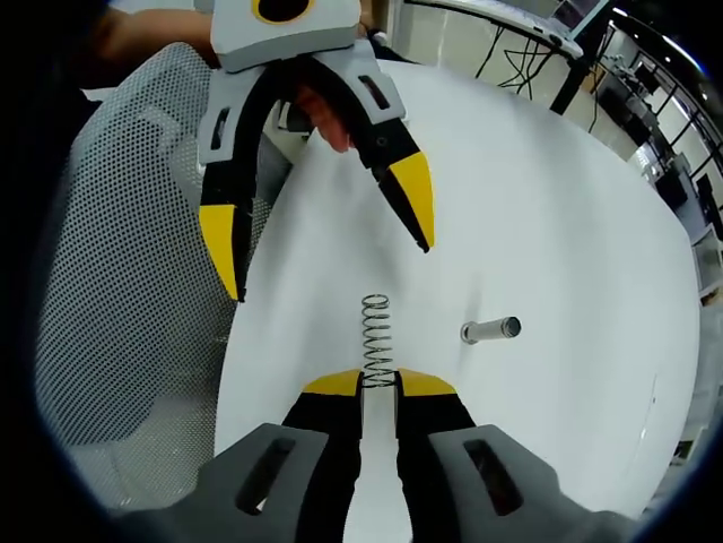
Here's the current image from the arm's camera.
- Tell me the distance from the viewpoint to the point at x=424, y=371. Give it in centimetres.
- 15.2 centimetres
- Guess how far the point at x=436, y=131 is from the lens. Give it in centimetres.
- 22.8 centimetres
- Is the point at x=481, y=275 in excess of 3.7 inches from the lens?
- yes
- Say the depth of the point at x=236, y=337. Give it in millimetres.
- 161 millimetres
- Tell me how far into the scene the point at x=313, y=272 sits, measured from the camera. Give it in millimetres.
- 177 millimetres
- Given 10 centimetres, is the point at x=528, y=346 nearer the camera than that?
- no
